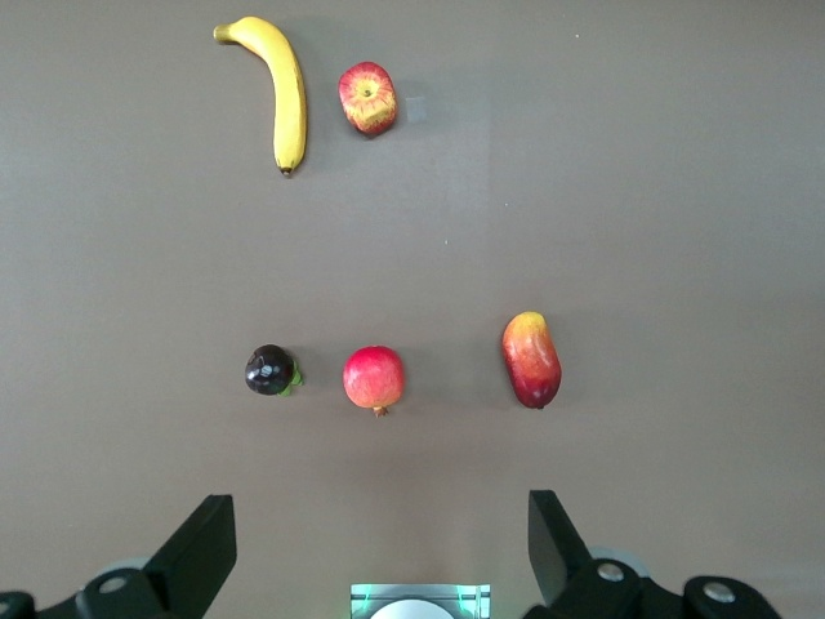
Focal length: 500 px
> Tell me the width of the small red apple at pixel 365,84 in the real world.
0.061 metres
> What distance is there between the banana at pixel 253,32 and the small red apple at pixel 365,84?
0.154 metres
